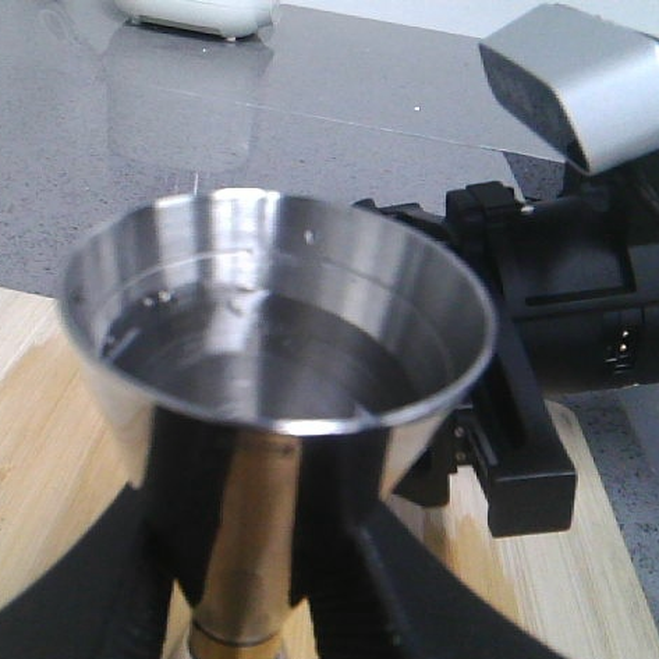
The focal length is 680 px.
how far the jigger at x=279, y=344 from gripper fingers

approximately 3.3 centimetres

